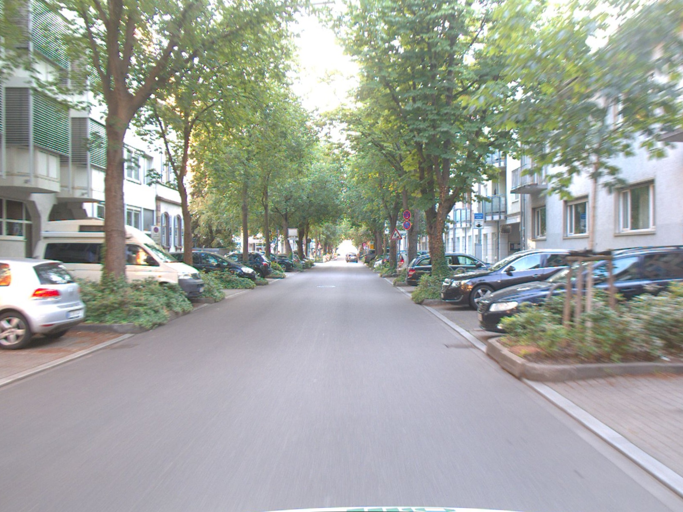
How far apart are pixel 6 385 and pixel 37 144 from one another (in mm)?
15189

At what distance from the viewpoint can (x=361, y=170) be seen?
133 feet

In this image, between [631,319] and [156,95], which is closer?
[631,319]

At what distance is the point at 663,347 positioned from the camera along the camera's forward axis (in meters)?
8.42

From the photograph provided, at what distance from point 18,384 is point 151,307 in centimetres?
658

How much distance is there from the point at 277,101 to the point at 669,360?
1847 centimetres

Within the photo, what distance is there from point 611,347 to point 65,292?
9.09 meters

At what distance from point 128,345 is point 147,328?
6.89 feet

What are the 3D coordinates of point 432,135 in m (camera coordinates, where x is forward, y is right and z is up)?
(20.34, 2.69, 3.39)

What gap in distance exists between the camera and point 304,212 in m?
70.6

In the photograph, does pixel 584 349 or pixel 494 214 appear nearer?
pixel 584 349

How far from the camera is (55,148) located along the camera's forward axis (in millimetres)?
23174

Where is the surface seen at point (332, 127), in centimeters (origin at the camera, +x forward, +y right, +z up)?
(3211, -40, 569)

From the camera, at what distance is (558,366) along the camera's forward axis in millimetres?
8204

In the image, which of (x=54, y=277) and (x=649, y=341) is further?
(x=54, y=277)

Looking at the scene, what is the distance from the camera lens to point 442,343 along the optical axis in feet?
39.4

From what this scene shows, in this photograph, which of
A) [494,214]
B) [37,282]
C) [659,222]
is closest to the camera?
[37,282]

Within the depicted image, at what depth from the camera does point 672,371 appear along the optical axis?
8044mm

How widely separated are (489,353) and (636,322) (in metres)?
2.84

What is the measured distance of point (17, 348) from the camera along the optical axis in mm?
11795

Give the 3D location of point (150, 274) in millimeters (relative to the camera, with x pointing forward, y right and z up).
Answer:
(20003, -5489, -494)

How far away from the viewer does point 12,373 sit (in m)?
9.62

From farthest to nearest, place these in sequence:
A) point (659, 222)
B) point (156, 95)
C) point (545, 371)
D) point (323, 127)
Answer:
point (323, 127), point (659, 222), point (156, 95), point (545, 371)
